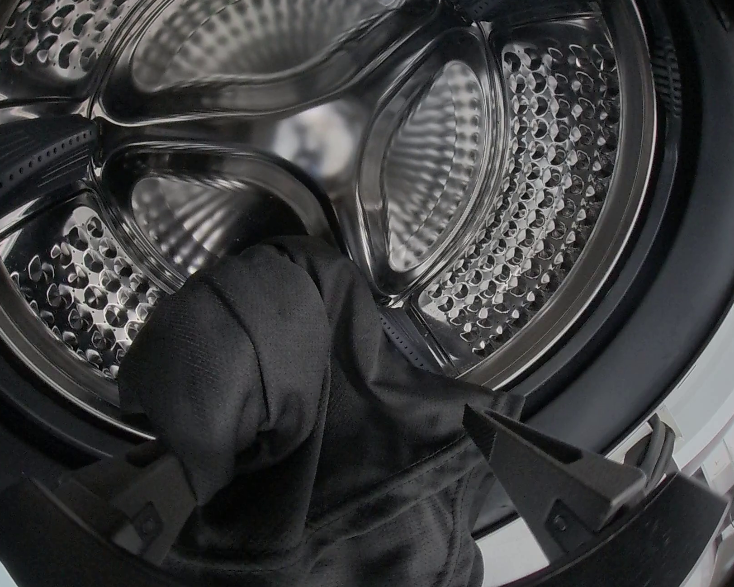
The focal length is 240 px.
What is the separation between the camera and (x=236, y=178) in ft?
0.638

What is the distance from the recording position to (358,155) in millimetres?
211

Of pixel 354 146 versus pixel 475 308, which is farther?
pixel 475 308

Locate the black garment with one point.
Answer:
(277, 353)

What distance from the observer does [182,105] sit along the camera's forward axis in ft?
0.449

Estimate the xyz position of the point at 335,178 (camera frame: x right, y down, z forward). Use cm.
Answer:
(-3.0, -11.4, 21.8)

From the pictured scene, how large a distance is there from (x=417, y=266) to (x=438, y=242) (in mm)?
50

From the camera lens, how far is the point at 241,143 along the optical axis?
0.173m

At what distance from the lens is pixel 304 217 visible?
9.39 inches

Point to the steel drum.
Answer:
(295, 46)

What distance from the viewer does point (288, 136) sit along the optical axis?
18.1 cm

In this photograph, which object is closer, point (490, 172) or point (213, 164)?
point (213, 164)

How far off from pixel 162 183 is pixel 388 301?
1.079ft

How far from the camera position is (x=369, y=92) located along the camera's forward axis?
0.176 m

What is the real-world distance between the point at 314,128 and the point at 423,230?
213 mm

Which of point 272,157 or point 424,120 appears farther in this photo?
point 424,120

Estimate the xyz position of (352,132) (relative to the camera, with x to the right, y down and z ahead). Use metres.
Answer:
(-0.011, -0.153, 0.195)

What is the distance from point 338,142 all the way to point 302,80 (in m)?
0.066

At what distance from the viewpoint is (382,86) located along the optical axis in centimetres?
17.6
